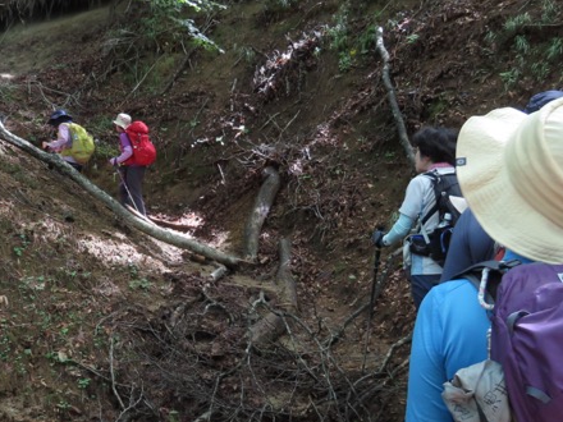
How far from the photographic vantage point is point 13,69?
13628mm

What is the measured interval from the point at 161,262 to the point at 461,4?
20.9 ft

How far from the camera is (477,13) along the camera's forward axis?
8990 mm

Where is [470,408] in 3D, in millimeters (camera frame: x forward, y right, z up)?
(1461, 460, -494)

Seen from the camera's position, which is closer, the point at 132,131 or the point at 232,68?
the point at 132,131

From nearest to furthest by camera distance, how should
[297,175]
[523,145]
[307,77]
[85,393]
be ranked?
[523,145] → [85,393] → [297,175] → [307,77]

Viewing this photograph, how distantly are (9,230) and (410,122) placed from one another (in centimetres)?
582

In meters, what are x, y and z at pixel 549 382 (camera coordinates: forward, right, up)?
(1.29, 0.57, -0.37)

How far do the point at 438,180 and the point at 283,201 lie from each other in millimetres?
5242

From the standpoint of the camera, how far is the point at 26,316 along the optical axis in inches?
187

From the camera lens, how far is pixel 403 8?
10.5 meters

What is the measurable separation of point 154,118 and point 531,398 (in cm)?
1170

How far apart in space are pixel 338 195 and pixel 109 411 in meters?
5.08

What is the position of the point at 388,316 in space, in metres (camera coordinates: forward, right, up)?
(6.34, 1.14, -1.17)

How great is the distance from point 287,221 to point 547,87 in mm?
3888

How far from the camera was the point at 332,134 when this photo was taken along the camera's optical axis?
31.1ft

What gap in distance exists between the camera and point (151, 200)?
10825mm

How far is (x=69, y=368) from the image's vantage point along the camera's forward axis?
15.0ft

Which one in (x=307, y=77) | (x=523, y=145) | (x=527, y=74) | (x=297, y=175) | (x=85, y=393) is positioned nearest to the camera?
(x=523, y=145)

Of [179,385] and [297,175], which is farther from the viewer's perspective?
[297,175]

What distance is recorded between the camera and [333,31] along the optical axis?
35.5 ft

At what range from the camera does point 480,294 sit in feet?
5.18

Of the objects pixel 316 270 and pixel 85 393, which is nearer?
pixel 85 393
